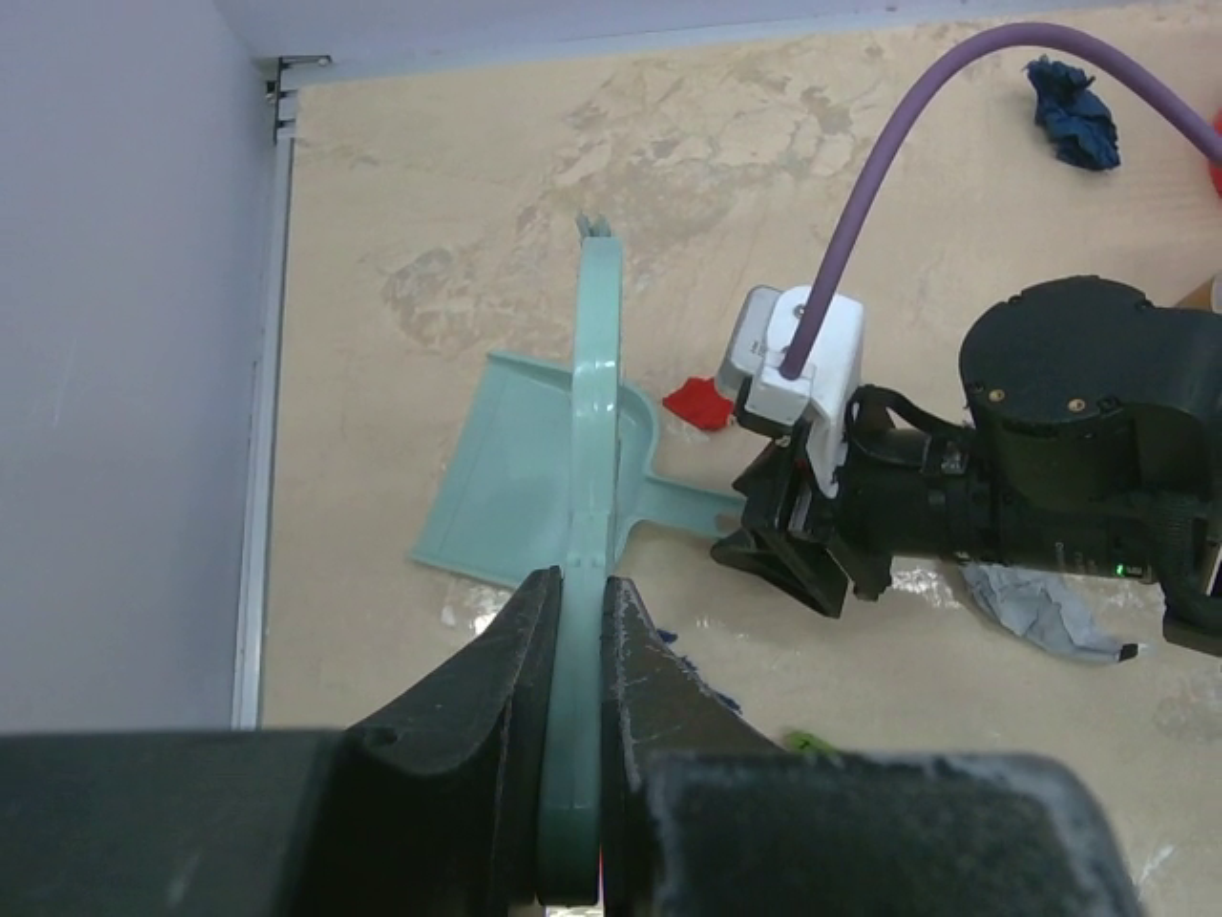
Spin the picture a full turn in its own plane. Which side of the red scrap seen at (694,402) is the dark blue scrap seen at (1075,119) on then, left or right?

right

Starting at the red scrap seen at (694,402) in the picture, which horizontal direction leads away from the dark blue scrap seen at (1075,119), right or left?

left

